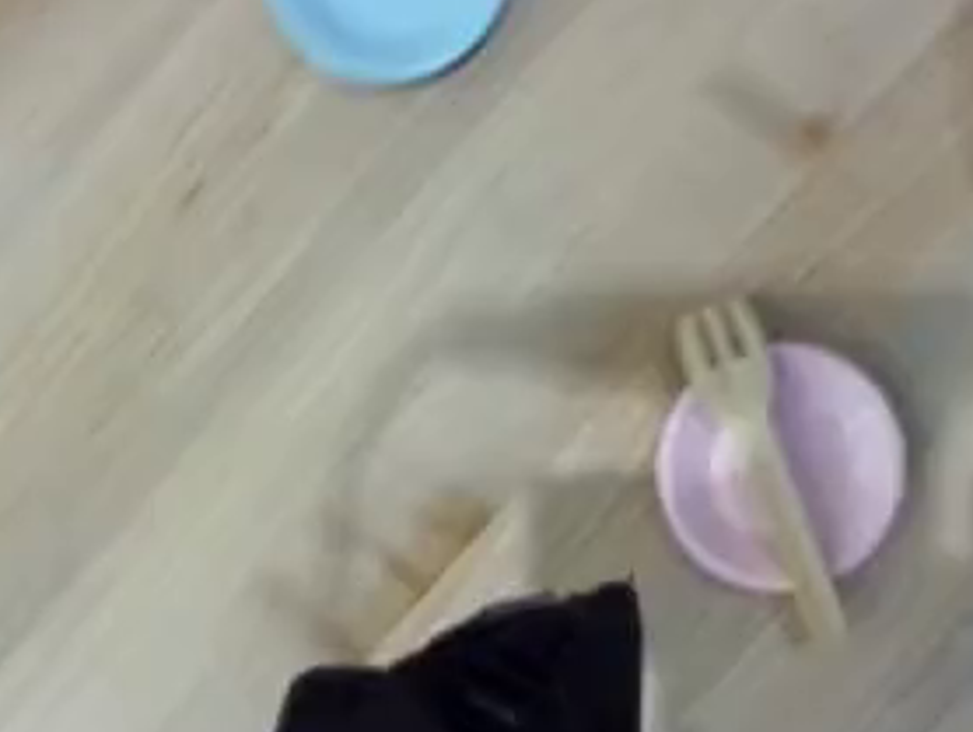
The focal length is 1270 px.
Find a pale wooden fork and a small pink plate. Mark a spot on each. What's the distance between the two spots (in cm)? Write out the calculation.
Pale wooden fork: at (719, 334), depth ≈ 40.5 cm
Small pink plate: at (831, 404), depth ≈ 41.4 cm
Offset in the image plane ≈ 4.3 cm
Depth offset = 41.4 − 40.5 = 0.9 cm
Distance = √(offset in the image plane² + depth offset²) = √(4.3² + 0.9²) = 4.4 cm
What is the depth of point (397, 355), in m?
0.425
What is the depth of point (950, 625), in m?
0.425
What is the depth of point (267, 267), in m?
0.425
